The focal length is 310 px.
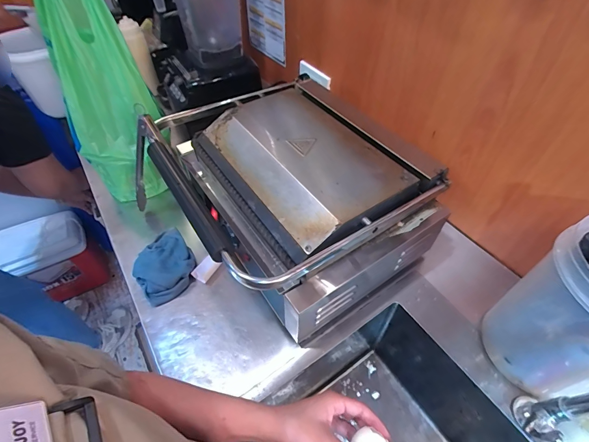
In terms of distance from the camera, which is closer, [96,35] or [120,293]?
[96,35]

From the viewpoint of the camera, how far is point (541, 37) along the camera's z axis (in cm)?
40.6

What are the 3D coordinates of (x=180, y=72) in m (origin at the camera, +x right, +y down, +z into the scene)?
(-0.290, -0.377, 0.796)

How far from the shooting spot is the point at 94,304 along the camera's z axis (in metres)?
1.40

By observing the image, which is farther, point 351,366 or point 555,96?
point 351,366

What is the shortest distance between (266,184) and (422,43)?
1.218ft

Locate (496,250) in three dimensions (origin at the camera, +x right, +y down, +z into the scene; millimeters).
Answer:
(383, 55, 596)

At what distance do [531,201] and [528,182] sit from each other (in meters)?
0.03

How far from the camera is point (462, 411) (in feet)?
1.95

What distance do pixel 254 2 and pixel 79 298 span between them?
1.40 m

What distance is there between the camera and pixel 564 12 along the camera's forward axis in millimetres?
375

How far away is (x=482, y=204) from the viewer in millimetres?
579

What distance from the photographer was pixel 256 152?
0.51 meters

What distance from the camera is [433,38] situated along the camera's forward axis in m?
0.52

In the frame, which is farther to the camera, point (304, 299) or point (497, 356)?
point (497, 356)

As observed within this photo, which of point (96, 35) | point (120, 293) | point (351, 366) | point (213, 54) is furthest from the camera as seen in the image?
point (120, 293)

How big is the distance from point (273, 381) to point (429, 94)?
56.1 cm

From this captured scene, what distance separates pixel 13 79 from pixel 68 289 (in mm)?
896

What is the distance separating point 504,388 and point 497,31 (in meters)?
0.51

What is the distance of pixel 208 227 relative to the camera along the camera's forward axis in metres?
0.40

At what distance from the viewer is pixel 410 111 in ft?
2.05

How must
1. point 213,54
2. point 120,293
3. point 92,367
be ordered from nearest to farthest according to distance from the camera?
point 92,367 → point 213,54 → point 120,293

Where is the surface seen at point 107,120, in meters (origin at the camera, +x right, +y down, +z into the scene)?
(-0.347, -0.186, 0.580)
